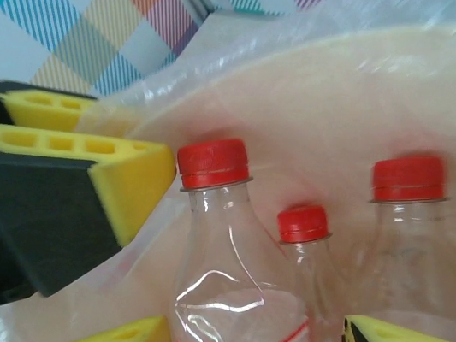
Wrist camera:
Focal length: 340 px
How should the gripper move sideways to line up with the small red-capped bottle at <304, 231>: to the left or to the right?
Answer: right
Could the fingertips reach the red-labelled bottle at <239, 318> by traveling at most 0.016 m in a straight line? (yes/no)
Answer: no
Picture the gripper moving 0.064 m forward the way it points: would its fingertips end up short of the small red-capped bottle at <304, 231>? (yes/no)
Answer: yes
